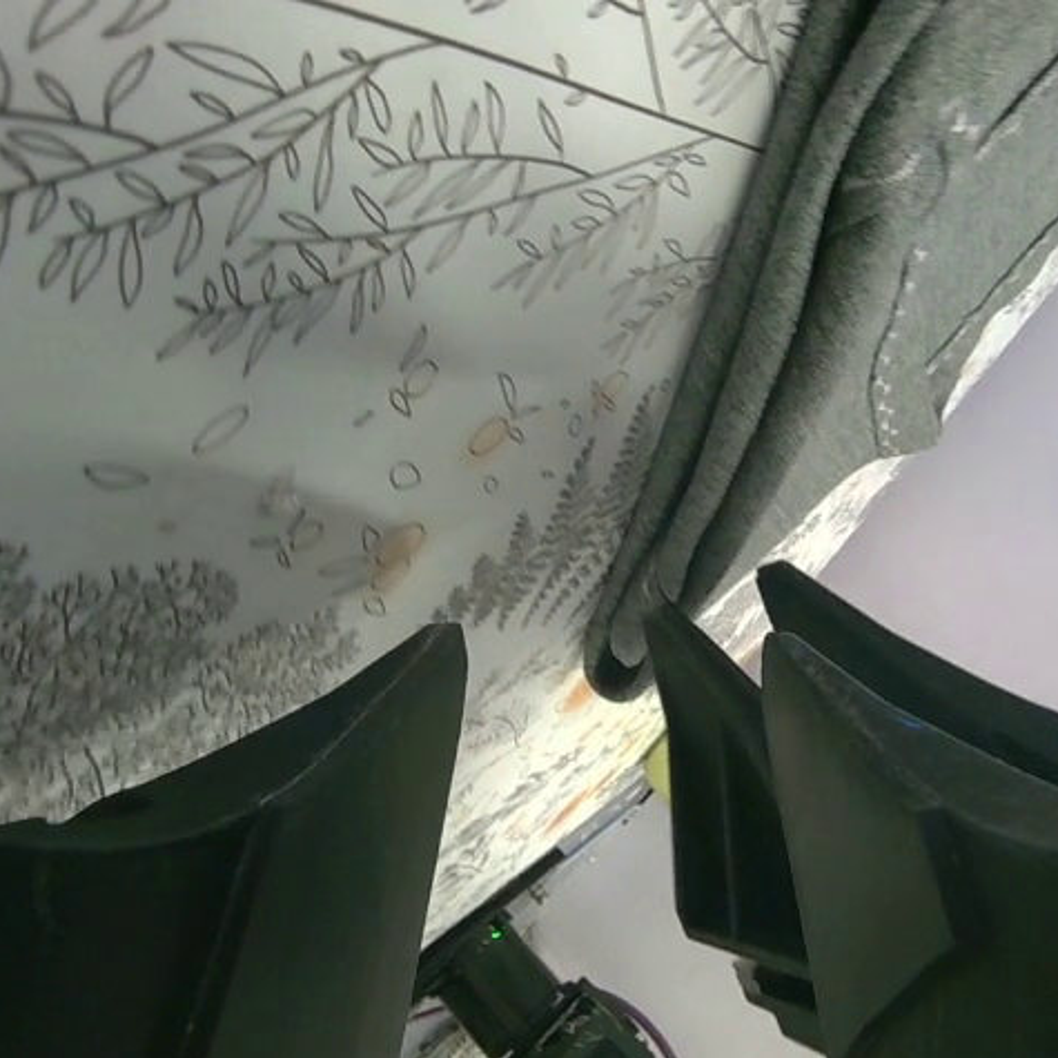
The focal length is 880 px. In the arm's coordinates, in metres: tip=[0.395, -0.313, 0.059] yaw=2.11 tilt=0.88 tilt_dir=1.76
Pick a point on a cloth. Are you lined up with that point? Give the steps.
Cloth: pixel (949, 134)
Going straight down, the gripper lands at: (459, 519)
Error right in the picture ≈ 0.108 m
Error up in the picture ≈ 0.029 m
Picture right, in the arm's axes = (cos(yaw), sin(yaw)) = (cos(2.11), sin(2.11)) = (-0.513, 0.858)
Picture up, in the arm's axes = (-sin(yaw), cos(yaw)) = (-0.858, -0.513)
Move = error right × picture right + error up × picture up = 0.108 × (-0.513, 0.858) + 0.029 × (-0.858, -0.513) = (-0.080, 0.078) m
Target = tip + move = (0.395, -0.313) + (-0.080, 0.078) = (0.315, -0.235) m
Length of the move = √((-0.080)² + 0.078²) = 0.112 m
Lined up (within 0.02 m)? 0.112 ≥ 0.02, so no
